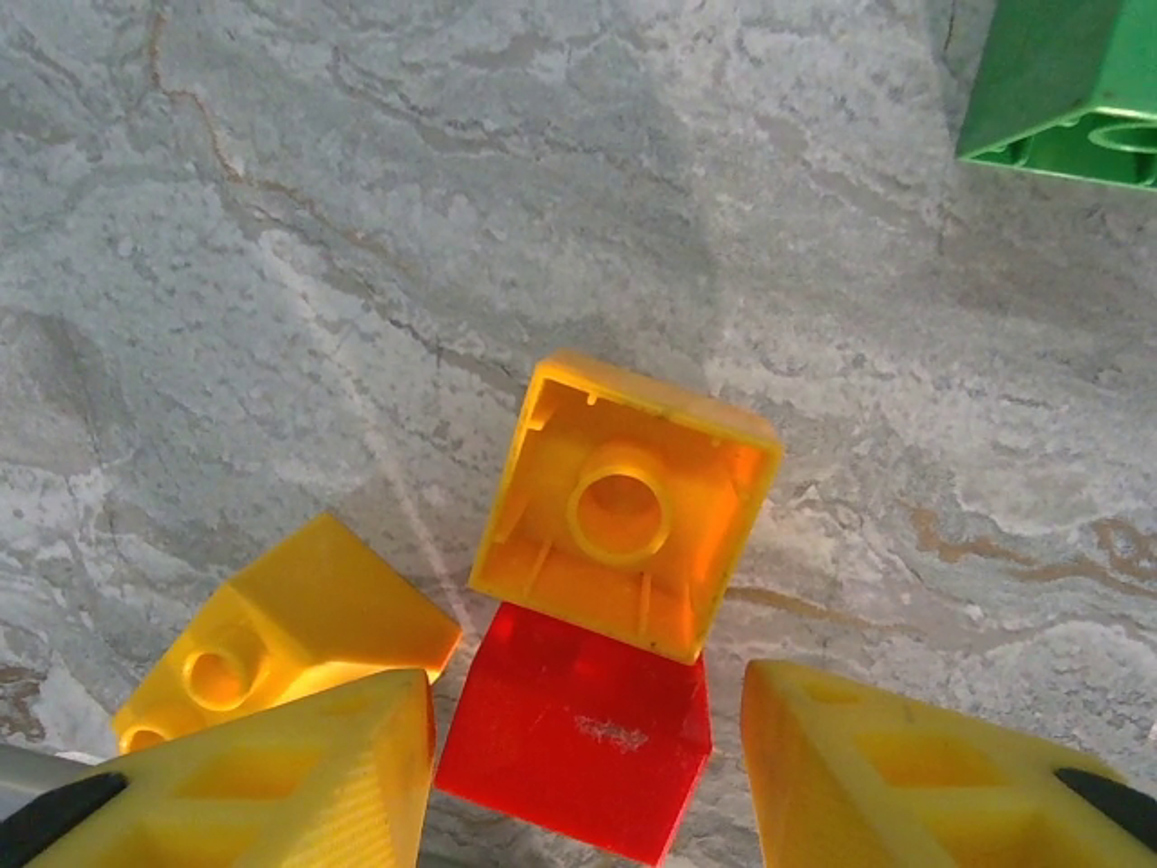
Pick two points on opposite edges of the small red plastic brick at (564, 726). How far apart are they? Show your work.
Physical size ≈ 3.3 cm
Endpoints: (463, 693), (700, 772)
Size in pixels = sqrt((700 - 463)^2 + (772 - 693)^2) = 250 px
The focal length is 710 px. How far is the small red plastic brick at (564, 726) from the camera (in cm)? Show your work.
Distance from the camera = focal length * physical size / size in pixels = 710 * 3.3 / 250 = 9.4 cm
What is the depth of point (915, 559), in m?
0.11
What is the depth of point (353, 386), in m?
0.11
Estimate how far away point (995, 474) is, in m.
0.10
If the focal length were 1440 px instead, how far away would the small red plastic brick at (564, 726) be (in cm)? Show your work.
Distance from the camera = focal length * physical size / size in pixels = 1440 * 3.3 / 250 = 19.0 cm
